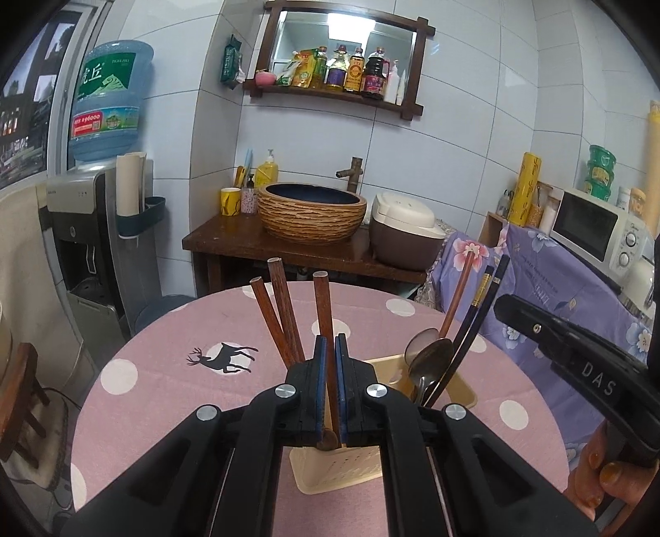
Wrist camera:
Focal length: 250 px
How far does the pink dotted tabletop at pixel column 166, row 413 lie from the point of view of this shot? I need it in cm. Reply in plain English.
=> The camera sees the pink dotted tabletop at pixel column 166, row 413 at a depth of 24.1 centimetres.
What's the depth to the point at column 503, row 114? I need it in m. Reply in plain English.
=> The point at column 503, row 114 lies at roughly 0.858 metres from the camera.
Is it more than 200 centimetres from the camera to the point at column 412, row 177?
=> No
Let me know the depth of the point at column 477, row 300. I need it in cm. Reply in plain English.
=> The estimated depth of the point at column 477, row 300 from the camera is 19.9 centimetres.
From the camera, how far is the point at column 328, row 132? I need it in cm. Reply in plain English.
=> From the viewpoint of this photo, the point at column 328, row 132 is 96.5 centimetres away.
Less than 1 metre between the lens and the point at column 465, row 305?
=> Yes
